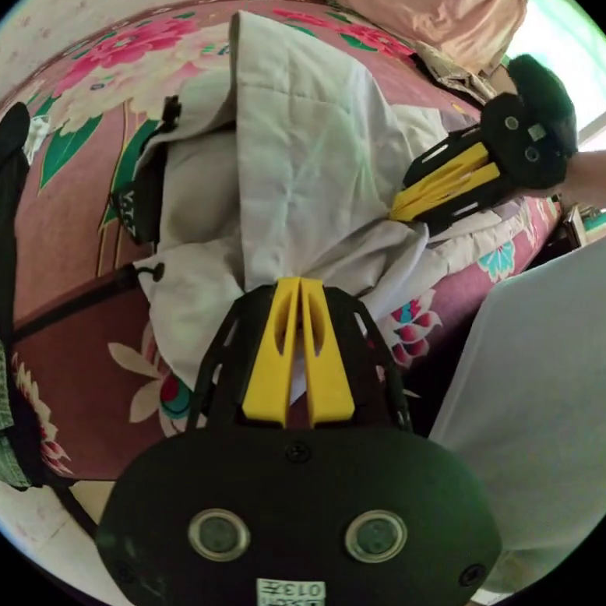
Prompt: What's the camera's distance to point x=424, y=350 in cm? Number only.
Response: 25.6

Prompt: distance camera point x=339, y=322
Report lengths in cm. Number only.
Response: 9.4

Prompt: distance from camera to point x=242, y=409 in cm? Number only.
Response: 6.5

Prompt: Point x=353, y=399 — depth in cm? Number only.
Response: 6.8

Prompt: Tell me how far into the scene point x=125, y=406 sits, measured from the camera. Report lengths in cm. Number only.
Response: 16.6

